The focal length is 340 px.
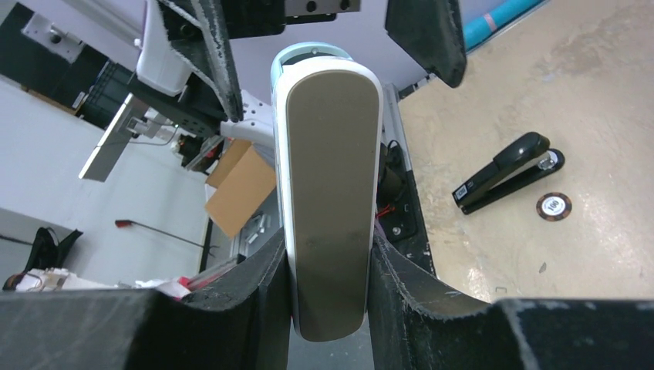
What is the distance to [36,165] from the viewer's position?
7.222ft

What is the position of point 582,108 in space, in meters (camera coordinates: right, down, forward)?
(0.349, -0.114, 0.463)

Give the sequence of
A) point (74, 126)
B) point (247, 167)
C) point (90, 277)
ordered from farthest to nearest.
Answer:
point (74, 126), point (90, 277), point (247, 167)

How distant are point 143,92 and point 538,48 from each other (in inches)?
24.00

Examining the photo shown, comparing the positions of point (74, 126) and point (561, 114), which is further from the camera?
point (74, 126)

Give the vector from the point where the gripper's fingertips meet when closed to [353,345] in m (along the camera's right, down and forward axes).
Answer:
(0.035, 0.229, 0.397)

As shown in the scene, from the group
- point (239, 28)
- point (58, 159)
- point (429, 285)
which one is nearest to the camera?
point (429, 285)

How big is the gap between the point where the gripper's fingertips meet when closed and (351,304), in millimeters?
30

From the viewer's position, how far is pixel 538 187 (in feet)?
1.50

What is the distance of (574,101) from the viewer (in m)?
0.47

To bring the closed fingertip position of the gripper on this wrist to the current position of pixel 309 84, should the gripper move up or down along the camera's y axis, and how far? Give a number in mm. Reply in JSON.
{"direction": "up", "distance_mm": 52}

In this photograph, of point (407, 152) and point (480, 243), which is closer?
point (480, 243)

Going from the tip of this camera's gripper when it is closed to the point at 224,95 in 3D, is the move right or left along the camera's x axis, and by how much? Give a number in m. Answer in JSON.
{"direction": "left", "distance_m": 0.036}

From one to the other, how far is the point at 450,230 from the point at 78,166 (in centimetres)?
274.7

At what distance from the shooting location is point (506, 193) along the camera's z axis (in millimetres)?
482

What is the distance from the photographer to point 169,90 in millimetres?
420

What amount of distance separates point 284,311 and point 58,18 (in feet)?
3.39

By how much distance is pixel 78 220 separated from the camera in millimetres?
2235

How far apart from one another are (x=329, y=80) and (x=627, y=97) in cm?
52.4

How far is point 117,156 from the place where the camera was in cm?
116.0

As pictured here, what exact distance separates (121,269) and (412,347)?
2.74 meters

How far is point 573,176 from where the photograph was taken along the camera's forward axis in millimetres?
434

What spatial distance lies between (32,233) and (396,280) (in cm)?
271.6

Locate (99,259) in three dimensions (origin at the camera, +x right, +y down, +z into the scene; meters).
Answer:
(-1.577, 0.470, 2.232)

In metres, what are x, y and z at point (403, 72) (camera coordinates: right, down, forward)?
(0.160, -0.266, 0.757)

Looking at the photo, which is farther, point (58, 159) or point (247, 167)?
point (58, 159)

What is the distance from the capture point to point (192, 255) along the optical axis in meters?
2.71
